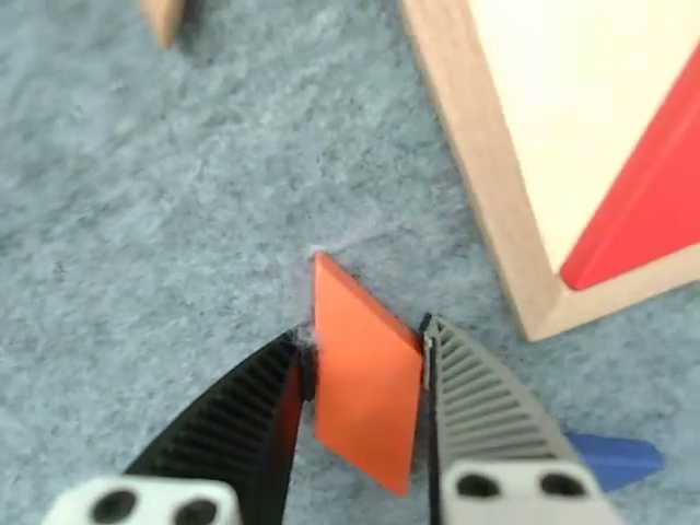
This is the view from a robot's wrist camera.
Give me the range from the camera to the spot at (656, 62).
0.090m

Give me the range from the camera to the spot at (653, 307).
0.119m

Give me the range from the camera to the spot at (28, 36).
0.086m

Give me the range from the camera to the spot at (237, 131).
0.096m

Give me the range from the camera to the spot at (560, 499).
0.070m

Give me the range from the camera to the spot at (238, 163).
0.099m

